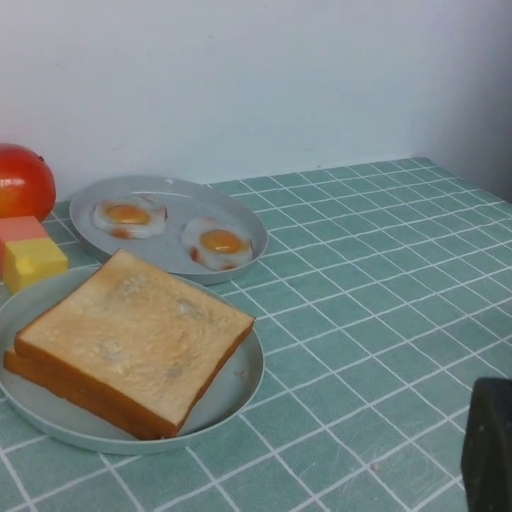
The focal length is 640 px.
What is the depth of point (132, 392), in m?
0.389
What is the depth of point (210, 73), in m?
0.658
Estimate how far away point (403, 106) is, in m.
0.883
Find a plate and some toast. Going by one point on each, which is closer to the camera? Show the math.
Plate: pixel (189, 198), depth ≈ 69.2 cm
Toast: pixel (132, 343), depth ≈ 41.8 cm
Compare the depths: 41.8 < 69.2
Closer: toast
